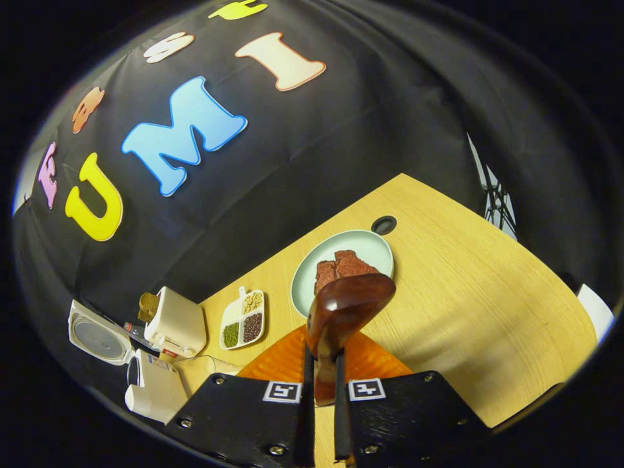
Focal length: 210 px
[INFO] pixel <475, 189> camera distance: 586 millimetres
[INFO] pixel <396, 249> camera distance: 346 millimetres
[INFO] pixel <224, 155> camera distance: 515 millimetres
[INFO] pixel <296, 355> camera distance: 92 millimetres
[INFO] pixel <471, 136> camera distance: 462 millimetres
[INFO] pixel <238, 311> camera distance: 457 millimetres
